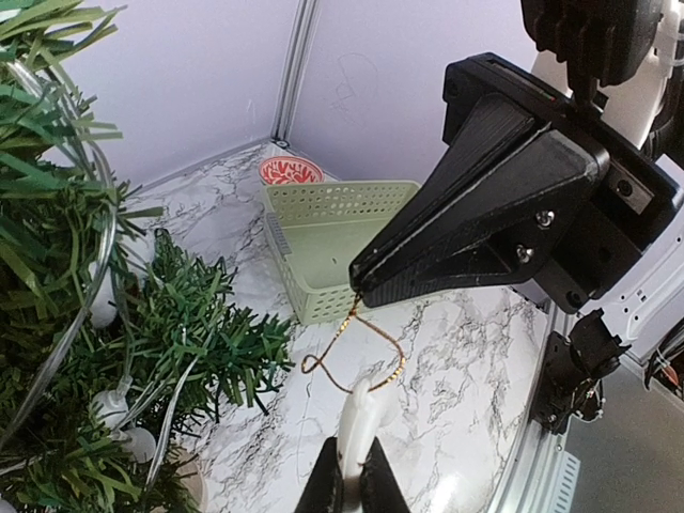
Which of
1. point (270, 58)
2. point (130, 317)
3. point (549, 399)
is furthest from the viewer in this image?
point (270, 58)

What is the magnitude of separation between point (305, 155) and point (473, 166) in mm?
792

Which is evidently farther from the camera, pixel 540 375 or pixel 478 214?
pixel 540 375

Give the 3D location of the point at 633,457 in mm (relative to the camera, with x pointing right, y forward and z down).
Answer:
(481, 416, 328)

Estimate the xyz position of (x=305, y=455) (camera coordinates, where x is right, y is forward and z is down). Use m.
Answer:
(-0.046, 0.342, 0.203)

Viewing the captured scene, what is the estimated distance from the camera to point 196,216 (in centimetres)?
55.1

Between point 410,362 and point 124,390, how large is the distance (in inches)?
15.90

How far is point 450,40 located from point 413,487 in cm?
68.7

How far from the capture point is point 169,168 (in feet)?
2.050

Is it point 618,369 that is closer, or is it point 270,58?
point 618,369

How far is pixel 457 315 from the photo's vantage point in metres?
0.546

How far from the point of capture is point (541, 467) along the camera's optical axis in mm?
387

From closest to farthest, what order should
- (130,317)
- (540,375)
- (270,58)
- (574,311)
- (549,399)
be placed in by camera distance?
(130,317)
(574,311)
(549,399)
(540,375)
(270,58)

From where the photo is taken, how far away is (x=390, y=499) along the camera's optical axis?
62 millimetres

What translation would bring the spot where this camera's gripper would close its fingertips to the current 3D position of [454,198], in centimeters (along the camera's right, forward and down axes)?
(2.9, 0.6, -7.2)

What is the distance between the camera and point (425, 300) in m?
0.552

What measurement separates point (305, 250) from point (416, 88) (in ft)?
1.238

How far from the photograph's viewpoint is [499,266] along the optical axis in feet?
0.413

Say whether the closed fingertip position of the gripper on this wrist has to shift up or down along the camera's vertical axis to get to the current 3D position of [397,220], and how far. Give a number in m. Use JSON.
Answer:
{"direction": "up", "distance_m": 0.065}

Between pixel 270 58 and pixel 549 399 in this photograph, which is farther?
pixel 270 58

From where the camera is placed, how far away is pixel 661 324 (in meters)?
0.538

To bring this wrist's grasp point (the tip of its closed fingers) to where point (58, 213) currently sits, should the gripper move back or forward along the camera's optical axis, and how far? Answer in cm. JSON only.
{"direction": "back", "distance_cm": 4.6}

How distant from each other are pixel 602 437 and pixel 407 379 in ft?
1.179

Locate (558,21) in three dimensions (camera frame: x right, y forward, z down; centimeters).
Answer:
(5.4, 6.8, -6.2)

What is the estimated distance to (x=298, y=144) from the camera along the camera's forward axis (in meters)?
0.849

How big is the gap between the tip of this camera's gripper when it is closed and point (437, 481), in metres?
0.339

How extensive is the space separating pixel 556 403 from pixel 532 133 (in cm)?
49.8
